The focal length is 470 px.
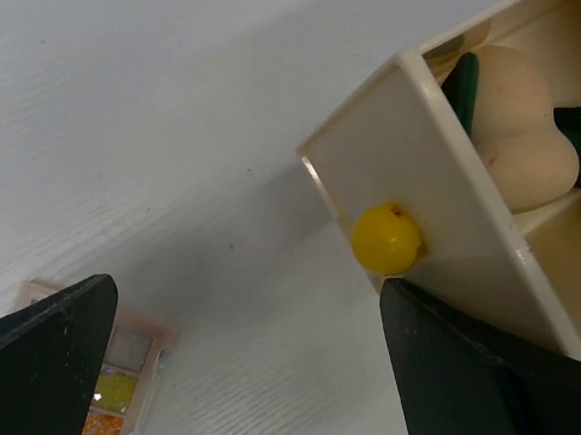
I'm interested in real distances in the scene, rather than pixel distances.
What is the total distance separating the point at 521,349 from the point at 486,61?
10.5 cm

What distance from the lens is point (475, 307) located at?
0.112 m

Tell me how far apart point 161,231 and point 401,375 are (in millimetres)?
134

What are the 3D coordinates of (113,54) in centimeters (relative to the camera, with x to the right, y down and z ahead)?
(-8.5, -7.9, 22.3)

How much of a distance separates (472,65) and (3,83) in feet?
0.646

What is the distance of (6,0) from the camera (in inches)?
8.36

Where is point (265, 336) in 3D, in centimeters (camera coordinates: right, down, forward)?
(-1.2, 5.8, 22.9)

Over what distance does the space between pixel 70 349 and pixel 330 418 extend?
15.7cm

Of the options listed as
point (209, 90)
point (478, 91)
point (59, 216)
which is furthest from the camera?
point (209, 90)

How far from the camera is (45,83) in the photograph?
21.3cm

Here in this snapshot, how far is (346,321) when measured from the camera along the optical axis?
9.49 inches

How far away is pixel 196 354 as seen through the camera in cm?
21.8

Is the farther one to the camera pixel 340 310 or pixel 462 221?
pixel 340 310

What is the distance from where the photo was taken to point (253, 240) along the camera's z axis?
0.232 meters

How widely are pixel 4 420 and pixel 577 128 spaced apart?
0.196 m

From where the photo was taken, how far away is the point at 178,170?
0.226 metres

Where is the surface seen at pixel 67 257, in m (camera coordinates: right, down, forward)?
(-0.101, 0.018, 0.207)

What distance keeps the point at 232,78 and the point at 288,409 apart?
168mm

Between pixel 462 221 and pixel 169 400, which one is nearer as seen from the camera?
pixel 462 221

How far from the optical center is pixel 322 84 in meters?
0.252

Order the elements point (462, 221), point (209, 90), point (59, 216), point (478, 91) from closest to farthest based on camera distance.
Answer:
point (462, 221) → point (478, 91) → point (59, 216) → point (209, 90)

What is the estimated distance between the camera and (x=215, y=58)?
9.34 inches

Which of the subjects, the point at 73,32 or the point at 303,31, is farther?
the point at 303,31
